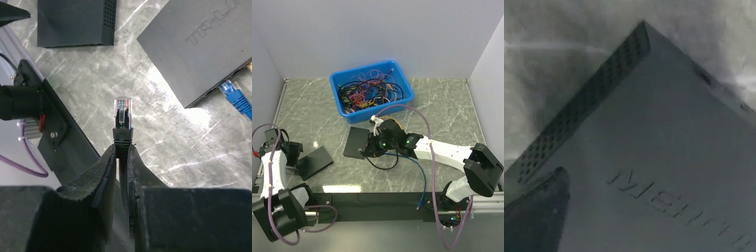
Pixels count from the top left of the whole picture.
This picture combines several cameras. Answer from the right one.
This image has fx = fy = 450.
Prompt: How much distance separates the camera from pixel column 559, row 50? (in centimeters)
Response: It's roughly 17.2 cm from the lens.

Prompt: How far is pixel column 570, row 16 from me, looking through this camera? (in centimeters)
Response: It's roughly 16.5 cm from the lens.

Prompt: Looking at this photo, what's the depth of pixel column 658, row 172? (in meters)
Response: 0.178 m, roughly.

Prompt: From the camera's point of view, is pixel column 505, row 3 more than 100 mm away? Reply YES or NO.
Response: YES.

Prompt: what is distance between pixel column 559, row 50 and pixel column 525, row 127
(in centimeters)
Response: Best guess: 3.8 cm.

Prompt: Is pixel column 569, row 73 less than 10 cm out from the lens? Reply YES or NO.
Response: NO.

